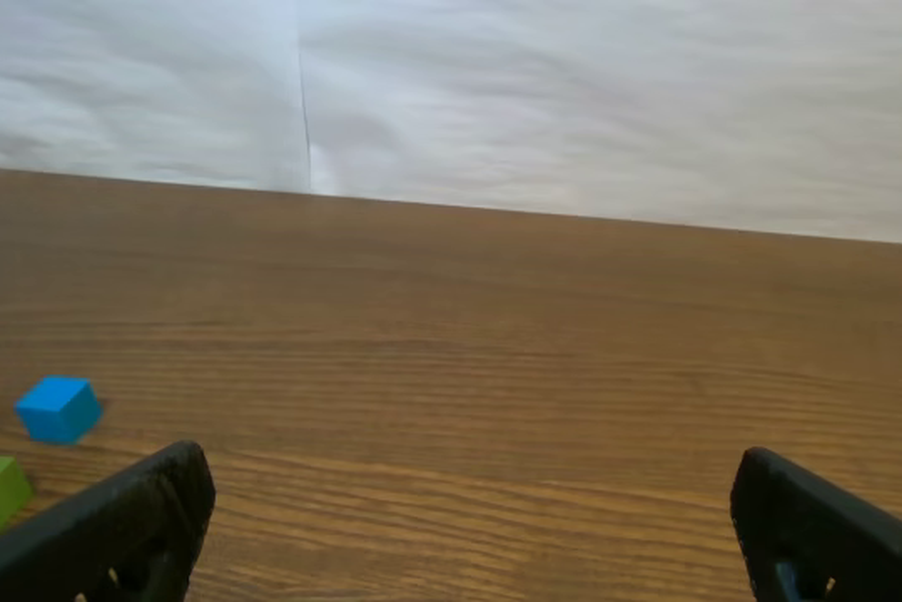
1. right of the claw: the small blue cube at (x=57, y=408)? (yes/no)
no
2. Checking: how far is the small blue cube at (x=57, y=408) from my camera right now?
12.0 in
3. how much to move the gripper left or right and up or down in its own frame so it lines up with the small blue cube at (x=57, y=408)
left 9.2 in / down 4.8 in
